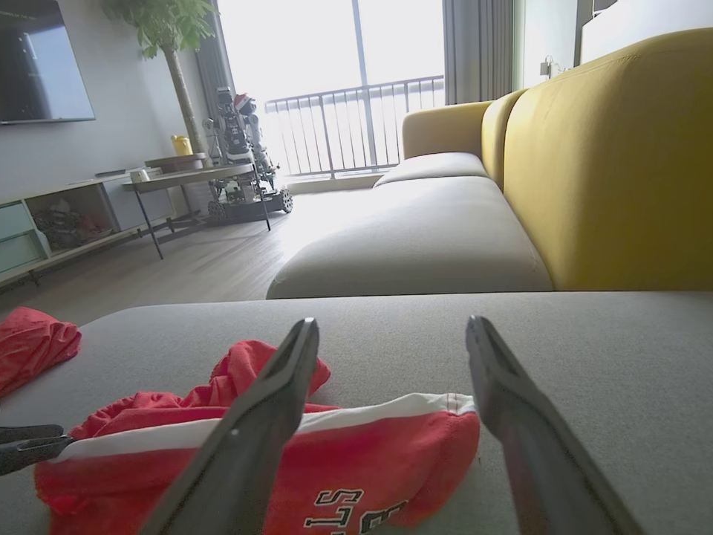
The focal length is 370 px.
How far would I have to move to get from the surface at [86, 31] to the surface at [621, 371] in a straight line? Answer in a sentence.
I'd say 3.76m.

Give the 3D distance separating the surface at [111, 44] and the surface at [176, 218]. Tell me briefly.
Roughly 1.37m.

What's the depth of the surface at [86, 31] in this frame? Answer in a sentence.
I'd say 2.81m.

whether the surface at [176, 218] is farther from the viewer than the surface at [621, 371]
Yes.

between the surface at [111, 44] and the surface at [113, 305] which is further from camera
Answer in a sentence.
It would be the surface at [111, 44].

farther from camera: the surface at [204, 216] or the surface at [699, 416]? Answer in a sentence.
The surface at [204, 216] is the more distant one.

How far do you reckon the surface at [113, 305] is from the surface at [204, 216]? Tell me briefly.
Roughly 1.72m in a straight line.

